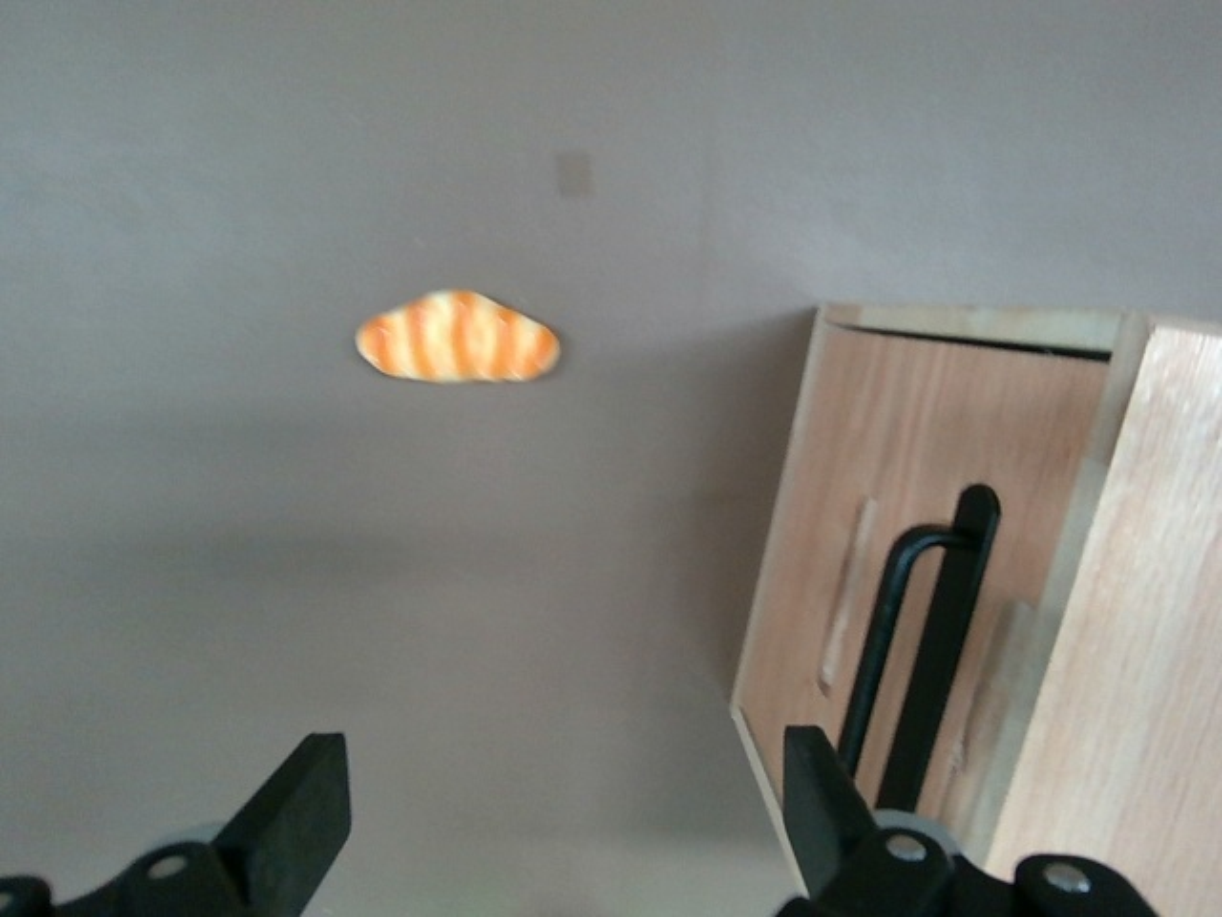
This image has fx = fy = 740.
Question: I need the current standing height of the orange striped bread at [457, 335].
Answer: 1.4 in.

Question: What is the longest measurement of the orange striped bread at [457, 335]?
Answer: 5.4 in.

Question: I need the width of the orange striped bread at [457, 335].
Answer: 2.4 in.

